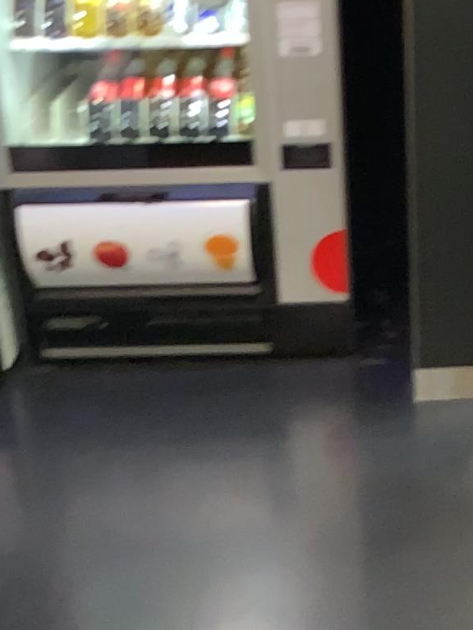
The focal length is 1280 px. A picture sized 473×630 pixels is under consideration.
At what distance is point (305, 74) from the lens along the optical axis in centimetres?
316

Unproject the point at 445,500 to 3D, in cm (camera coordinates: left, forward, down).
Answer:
(-45, 275, 40)

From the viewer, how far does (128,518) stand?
2811mm

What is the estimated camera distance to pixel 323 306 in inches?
137

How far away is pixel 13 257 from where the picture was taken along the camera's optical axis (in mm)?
3382

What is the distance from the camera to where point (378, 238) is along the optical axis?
387 cm

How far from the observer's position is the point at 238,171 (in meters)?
3.30

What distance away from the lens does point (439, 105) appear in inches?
113

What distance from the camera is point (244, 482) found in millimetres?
2904

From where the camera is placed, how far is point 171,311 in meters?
3.51
